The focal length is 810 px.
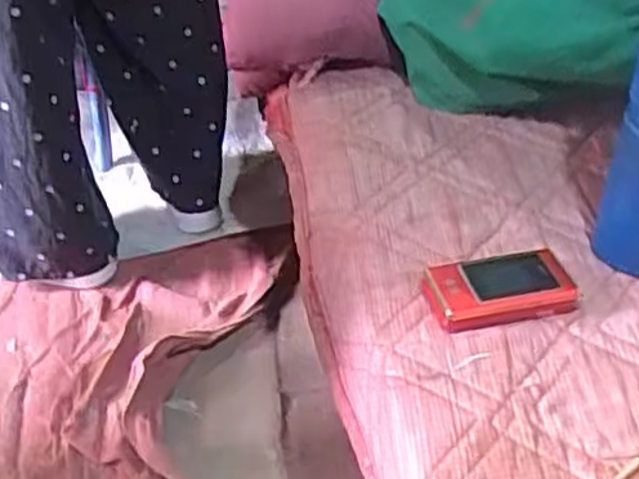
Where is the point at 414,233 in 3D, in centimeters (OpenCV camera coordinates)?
(7.5, -0.5, 63.1)

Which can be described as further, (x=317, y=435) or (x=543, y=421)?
(x=317, y=435)

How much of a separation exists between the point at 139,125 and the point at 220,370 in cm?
42.0

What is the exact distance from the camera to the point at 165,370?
44.24 inches

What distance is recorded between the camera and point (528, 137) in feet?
2.464

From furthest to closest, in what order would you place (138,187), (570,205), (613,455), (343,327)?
1. (138,187)
2. (570,205)
3. (343,327)
4. (613,455)

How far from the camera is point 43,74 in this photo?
3.416 feet

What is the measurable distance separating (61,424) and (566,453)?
0.776 metres

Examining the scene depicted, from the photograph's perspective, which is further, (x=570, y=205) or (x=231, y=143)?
(x=231, y=143)

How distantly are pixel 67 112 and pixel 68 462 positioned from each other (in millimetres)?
459

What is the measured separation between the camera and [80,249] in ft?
3.916

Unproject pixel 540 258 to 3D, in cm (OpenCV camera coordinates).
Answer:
(16.1, 1.4, 58.1)

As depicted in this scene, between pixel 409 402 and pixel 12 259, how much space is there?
2.844ft

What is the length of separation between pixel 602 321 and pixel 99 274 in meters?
0.864

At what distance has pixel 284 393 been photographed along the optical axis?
1120 mm

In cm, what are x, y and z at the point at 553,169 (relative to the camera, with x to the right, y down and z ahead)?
(21.1, -6.3, 71.9)

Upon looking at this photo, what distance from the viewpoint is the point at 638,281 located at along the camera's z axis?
0.597 meters

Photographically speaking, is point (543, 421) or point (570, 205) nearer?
point (543, 421)

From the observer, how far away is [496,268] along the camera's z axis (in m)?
0.576

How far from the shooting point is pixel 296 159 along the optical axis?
753mm

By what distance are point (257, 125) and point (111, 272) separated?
47.8 cm

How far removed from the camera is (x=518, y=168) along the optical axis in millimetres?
713

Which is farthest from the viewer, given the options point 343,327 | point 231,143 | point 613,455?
point 231,143
